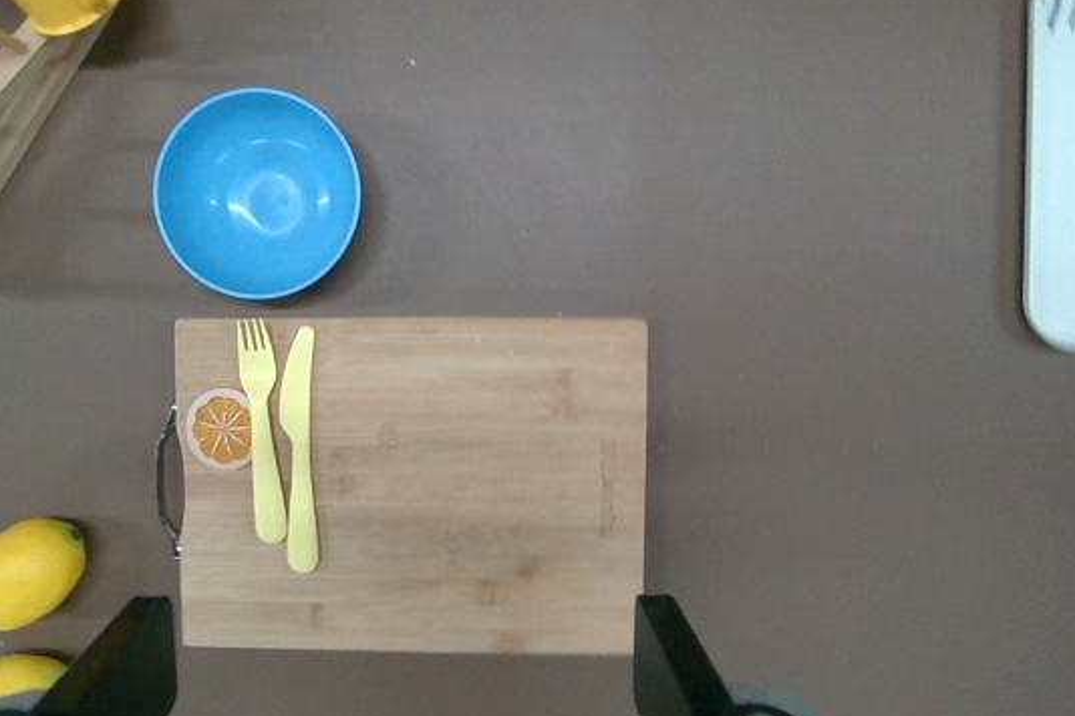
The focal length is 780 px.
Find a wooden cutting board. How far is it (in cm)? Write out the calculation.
Position in the image: (482, 441)
Endpoints: (186, 485), (643, 485)
Span in the image = 643 - 186 = 457 px
Real span ≈ 32.1 cm
Depth = focal length * real span / span in the image = 780 * 32.1 / 457 = 54.8 cm
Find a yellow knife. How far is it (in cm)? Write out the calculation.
Position in the image: (294, 391)
Endpoints: (297, 334), (301, 572)
Span in the image = sqrt((301 - 297)^2 + (572 - 334)^2) = 238 px
Real span ≈ 16.7 cm
Depth = focal length * real span / span in the image = 780 * 16.7 / 238 = 54.7 cm
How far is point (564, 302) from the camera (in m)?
0.549
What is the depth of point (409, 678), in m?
0.567
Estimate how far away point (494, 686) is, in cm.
56.5
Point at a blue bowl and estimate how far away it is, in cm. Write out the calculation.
Position in the image: (258, 173)
Endpoints: (256, 89), (256, 298)
Span in the image = 298 - 89 = 209 px
Real span ≈ 13.4 cm
Depth = focal length * real span / span in the image = 780 * 13.4 / 209 = 50.0 cm
